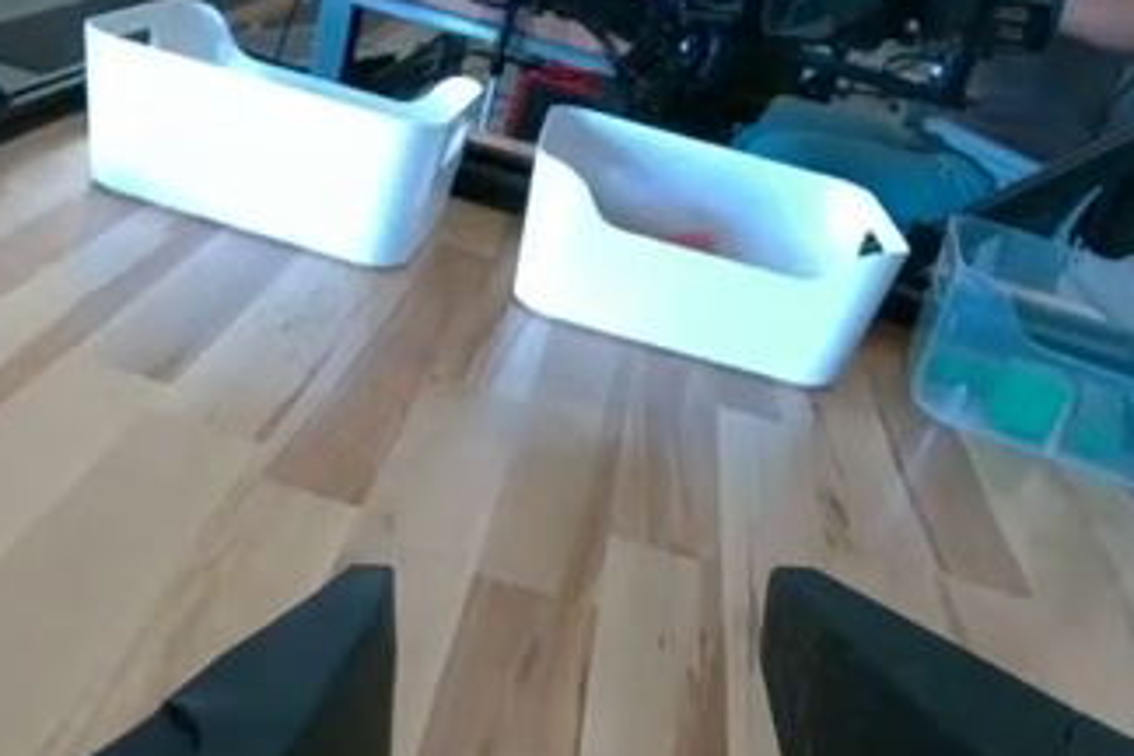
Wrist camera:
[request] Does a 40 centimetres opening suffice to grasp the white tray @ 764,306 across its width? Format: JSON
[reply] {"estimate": true}
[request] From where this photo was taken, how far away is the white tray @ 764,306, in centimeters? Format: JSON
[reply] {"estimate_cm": 55.7}
